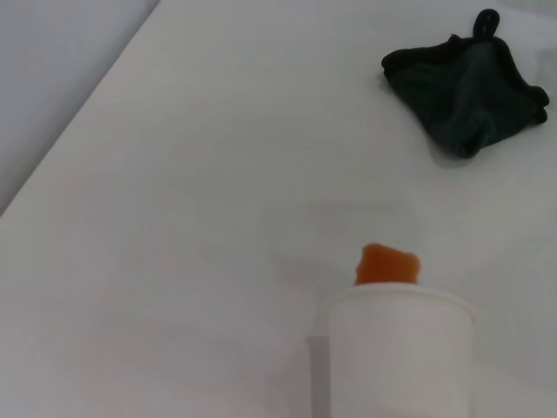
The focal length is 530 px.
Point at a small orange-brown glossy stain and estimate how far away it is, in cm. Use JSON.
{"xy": [386, 264], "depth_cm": 32.0}
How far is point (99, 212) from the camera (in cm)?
37.9
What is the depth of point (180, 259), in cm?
34.3
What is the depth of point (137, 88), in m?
0.469
